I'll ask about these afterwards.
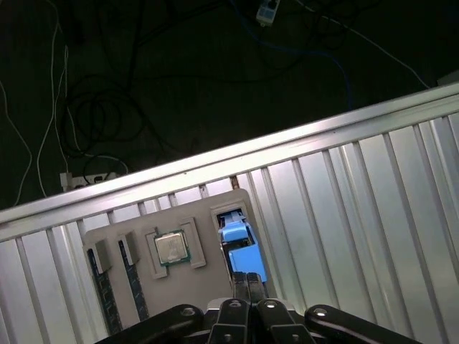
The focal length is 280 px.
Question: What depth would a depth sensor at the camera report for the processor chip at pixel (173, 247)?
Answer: Approximately 33.2 cm.

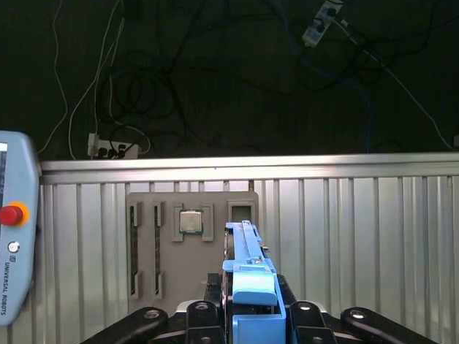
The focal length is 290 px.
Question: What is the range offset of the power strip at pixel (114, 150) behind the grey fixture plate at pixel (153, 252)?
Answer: Approximately 84.7 cm.

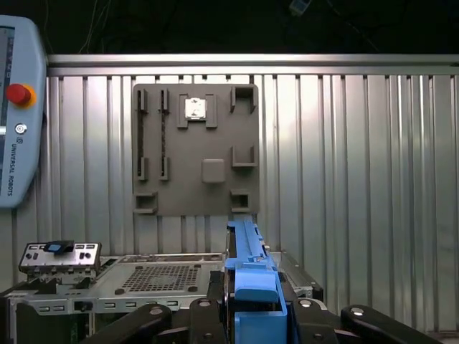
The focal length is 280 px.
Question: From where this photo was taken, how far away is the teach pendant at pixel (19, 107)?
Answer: Approximately 42.6 cm.

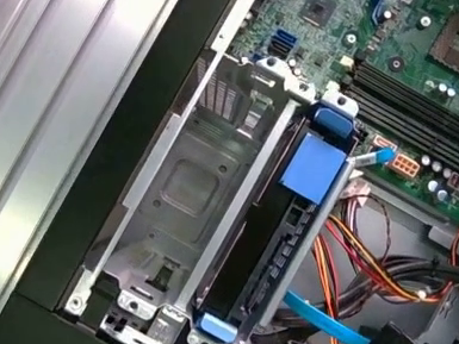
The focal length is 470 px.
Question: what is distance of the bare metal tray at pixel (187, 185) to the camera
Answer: Approximately 36.8 cm.

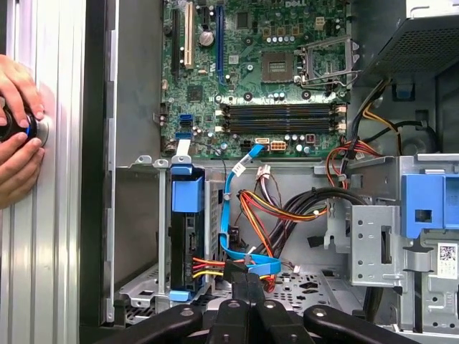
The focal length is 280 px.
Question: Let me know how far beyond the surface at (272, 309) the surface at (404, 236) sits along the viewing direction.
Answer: Approximately 9.5 cm.

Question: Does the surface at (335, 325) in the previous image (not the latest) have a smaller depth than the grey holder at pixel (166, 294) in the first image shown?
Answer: Yes.

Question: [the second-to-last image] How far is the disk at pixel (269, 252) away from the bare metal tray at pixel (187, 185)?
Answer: Approximately 16.3 cm.

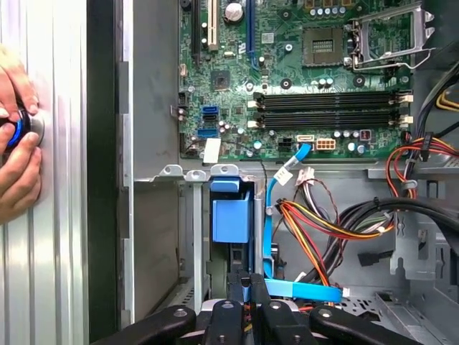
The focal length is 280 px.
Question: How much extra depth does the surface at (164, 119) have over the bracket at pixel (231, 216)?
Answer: Approximately 11.7 cm.

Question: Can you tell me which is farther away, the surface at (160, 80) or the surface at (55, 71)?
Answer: The surface at (55, 71).

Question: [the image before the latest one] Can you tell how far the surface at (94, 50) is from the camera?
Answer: Approximately 23.9 cm.

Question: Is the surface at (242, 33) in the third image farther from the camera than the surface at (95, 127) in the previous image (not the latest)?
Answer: Yes.

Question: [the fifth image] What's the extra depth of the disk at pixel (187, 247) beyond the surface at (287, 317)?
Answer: Approximately 14.2 cm.

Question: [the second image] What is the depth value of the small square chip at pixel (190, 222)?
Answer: Approximately 44.1 cm.

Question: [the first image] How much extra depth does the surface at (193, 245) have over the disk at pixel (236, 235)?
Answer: Approximately 14.5 cm.

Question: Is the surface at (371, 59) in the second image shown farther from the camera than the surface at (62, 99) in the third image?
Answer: Yes.

